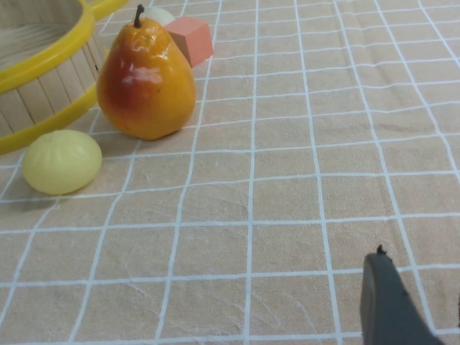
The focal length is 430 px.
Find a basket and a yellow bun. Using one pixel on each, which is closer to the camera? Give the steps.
Basket: at (12, 100), depth ≈ 35.3 cm
Yellow bun: at (62, 160), depth ≈ 30.9 cm
Comparison: 30.9 < 35.3
Answer: yellow bun
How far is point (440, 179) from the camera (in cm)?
29.6
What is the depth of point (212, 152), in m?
0.344
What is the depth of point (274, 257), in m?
0.264
